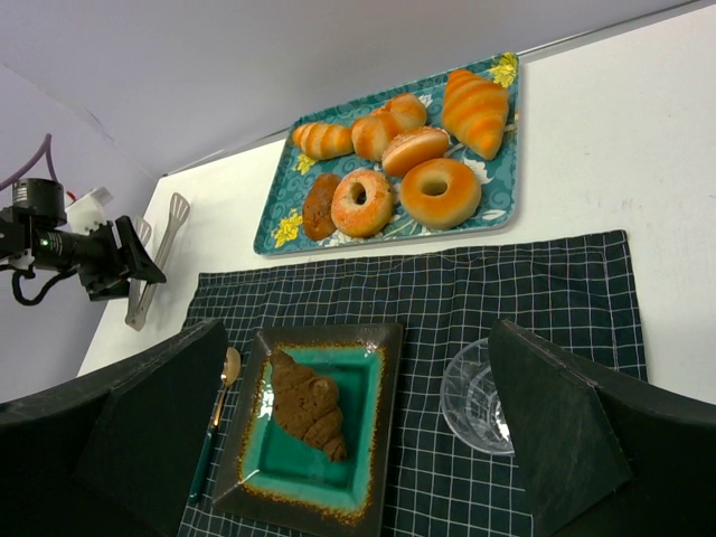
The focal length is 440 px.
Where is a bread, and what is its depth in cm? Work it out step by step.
Position in the image: (476, 103)
Endpoints: (461, 142), (488, 80)
Size in pixels = sqrt((488 - 461)**2 + (142 - 80)**2) = 68 px
True size ~ 7.8 cm
Depth = focal length * true size / size in pixels = 440 * 7.8 / 68 = 50.5 cm
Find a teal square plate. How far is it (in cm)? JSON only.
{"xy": [274, 480], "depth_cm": 46.2}
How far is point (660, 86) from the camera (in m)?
0.451
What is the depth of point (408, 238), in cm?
52.4
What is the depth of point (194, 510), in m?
0.508
